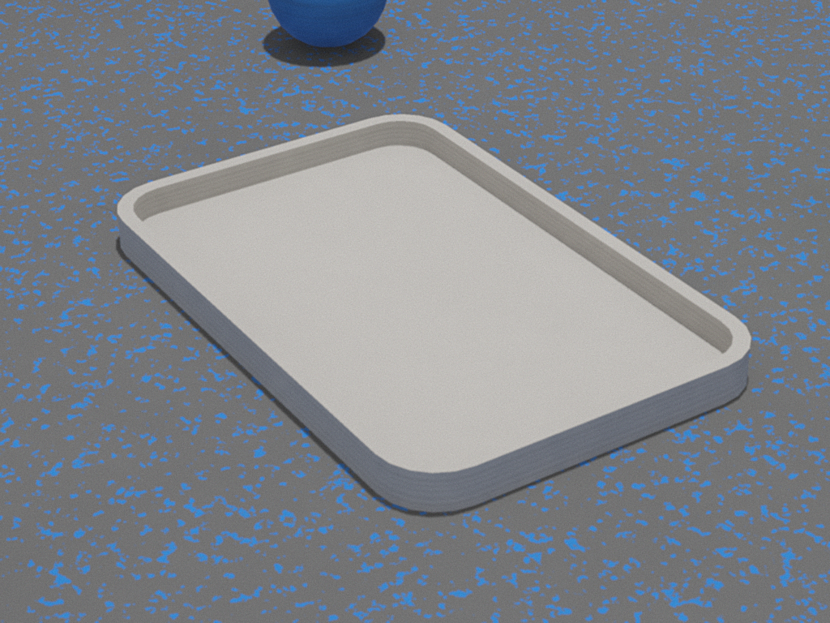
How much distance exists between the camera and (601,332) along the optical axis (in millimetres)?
529

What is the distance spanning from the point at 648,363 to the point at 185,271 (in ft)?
0.42

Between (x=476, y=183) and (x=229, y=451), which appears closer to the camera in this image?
(x=229, y=451)

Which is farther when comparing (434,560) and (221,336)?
(221,336)

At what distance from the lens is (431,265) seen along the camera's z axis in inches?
22.07

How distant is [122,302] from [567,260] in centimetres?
12.6

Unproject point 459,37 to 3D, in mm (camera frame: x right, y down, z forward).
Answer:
(16, -97, 704)

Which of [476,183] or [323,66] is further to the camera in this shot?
[323,66]

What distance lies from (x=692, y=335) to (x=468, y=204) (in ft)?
0.31

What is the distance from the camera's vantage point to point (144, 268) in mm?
564

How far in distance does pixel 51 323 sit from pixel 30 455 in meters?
0.06

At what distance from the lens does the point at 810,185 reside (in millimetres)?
606

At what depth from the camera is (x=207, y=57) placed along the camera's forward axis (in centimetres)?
69.2

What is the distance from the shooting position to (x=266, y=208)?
0.59 m

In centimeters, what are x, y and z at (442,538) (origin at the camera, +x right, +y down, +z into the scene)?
(0.6, 5.3, 45.9)

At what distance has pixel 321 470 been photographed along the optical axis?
0.48 metres

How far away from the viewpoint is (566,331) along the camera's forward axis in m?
0.53

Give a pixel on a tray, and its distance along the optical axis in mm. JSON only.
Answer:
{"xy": [431, 308], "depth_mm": 541}
